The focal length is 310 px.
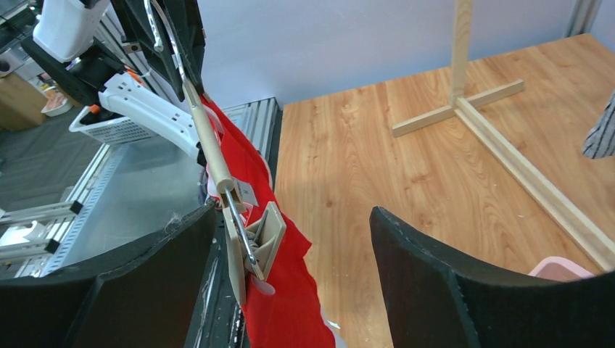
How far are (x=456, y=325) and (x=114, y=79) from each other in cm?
62.3

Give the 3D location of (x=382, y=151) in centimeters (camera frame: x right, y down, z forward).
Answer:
(15.7, -4.2, 62.9)

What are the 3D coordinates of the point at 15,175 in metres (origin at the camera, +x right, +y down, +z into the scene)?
(-2.648, 0.028, 2.830)

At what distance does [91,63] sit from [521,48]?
2.985 ft

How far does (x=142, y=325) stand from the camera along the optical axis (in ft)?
0.27

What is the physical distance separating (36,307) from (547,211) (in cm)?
56.4

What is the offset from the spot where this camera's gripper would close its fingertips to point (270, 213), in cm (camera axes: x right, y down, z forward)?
(-1.0, 0.0, 0.2)

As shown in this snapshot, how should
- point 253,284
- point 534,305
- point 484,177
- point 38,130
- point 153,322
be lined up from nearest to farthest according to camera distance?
point 534,305, point 153,322, point 253,284, point 484,177, point 38,130

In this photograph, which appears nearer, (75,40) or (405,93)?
(75,40)

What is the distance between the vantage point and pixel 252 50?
0.76 meters

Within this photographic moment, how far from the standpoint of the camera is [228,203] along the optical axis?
0.15 metres

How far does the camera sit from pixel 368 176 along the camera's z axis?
1.959 ft

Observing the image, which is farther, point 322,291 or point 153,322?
point 322,291

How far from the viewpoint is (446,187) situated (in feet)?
1.75

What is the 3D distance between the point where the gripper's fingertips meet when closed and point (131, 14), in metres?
0.25

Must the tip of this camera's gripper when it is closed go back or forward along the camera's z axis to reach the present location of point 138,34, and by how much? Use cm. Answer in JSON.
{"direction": "forward", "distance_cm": 13.6}

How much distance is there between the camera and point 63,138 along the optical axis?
9.959ft

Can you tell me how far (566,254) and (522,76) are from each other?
1.320 feet

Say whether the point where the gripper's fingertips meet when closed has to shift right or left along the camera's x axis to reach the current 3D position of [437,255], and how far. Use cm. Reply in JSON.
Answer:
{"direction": "right", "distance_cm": 4.3}

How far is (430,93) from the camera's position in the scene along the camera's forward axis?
2.287 feet

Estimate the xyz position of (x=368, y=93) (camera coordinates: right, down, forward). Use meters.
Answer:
(0.157, -0.193, 0.764)

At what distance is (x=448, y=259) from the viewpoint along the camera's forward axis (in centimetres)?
8.3

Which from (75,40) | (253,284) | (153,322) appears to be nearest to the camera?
(153,322)

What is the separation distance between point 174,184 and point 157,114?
0.26 m

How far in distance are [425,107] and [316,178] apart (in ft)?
0.93

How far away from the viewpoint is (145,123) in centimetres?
54.5

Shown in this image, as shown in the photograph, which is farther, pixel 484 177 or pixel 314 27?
pixel 314 27
